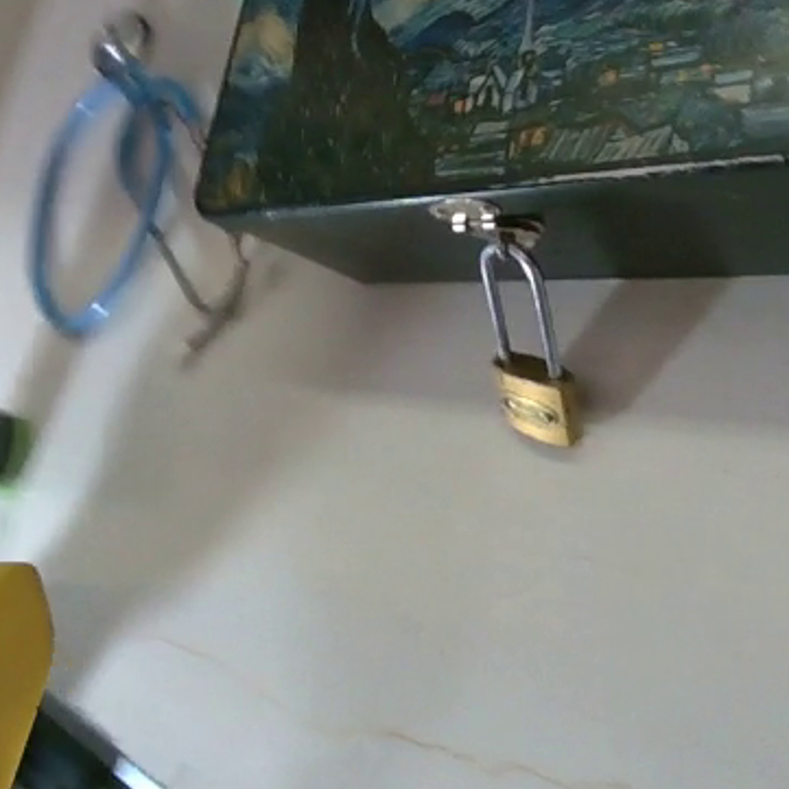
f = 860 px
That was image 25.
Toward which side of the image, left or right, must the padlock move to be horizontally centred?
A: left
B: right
A
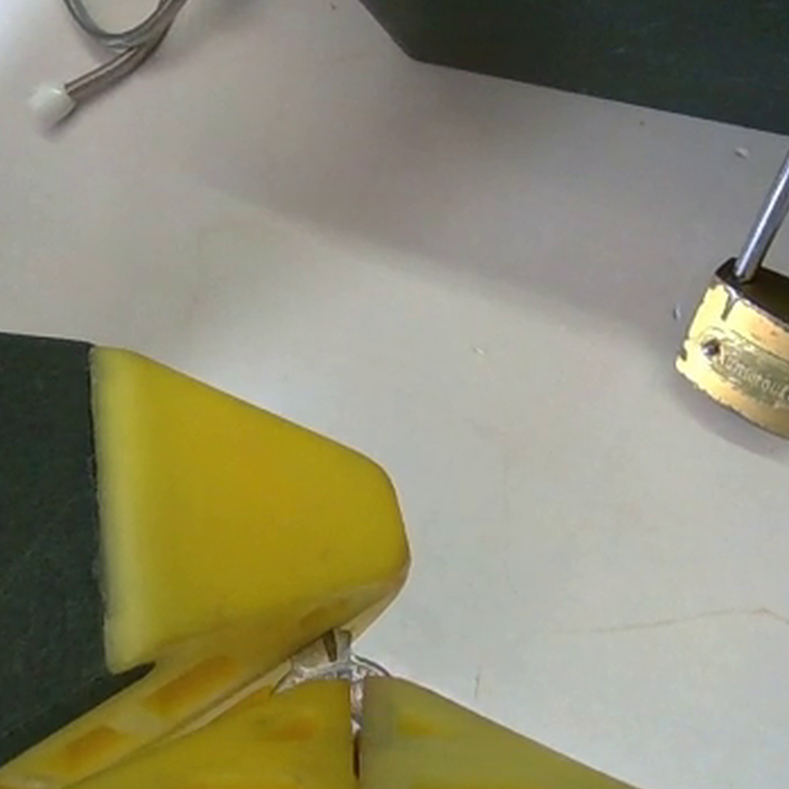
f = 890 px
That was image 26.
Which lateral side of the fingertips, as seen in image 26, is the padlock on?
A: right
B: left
A
